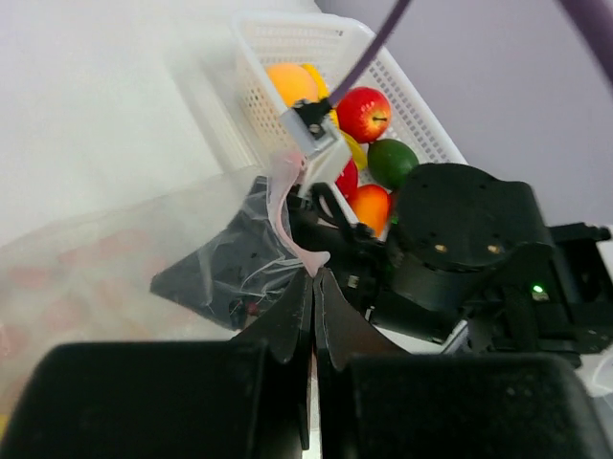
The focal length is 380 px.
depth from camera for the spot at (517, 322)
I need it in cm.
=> 20.0 centimeters.
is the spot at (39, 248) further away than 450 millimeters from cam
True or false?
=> False.
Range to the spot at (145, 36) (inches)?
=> 19.0 inches.
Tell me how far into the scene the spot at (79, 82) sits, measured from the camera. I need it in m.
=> 0.406 meters.
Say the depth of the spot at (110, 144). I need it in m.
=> 0.392 meters.
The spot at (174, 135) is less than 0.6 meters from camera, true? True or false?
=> True.
